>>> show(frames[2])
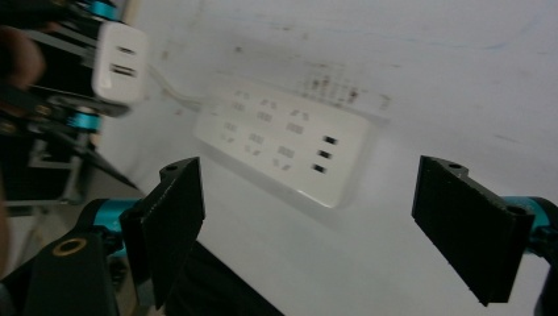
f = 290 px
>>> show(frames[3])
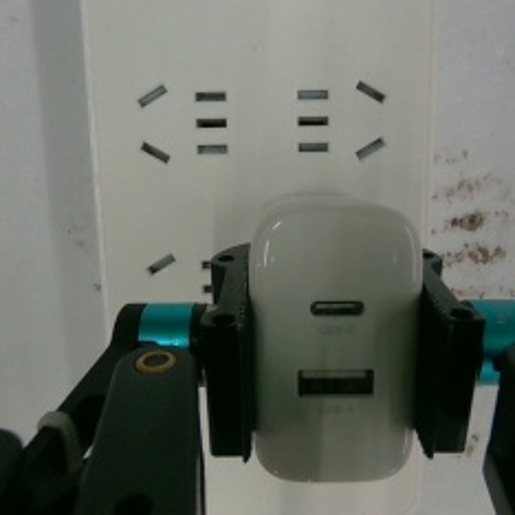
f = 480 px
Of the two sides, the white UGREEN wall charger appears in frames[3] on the right.
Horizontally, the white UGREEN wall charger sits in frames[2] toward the left.
